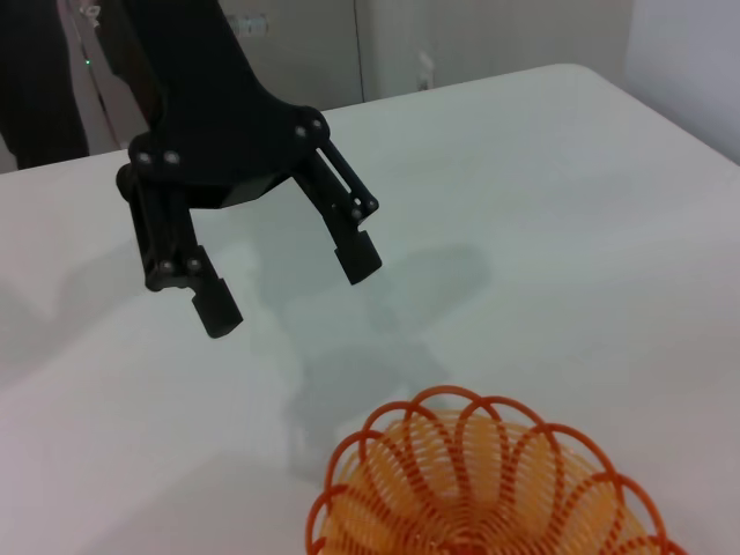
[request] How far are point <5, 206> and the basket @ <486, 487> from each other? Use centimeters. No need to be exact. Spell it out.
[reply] Forty-six centimetres.
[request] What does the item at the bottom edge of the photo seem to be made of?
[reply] Woven, wicker-like strands
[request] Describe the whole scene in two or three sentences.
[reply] A black two-fingered gripper reaches in from the upper left over a plain white surface. At the bottom, partly cut off by the edge of the photo, is a woven basket with a looped orange rim and a tan and orange inside. Soft shadows fall across the white surface, and pale panels are visible in the background.
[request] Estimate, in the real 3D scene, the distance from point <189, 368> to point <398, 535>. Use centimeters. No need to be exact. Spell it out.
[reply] Eighteen centimetres.
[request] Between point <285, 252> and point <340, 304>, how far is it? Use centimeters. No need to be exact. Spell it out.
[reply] Seven centimetres.
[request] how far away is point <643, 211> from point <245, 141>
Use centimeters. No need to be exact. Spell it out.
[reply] Thirty-eight centimetres.
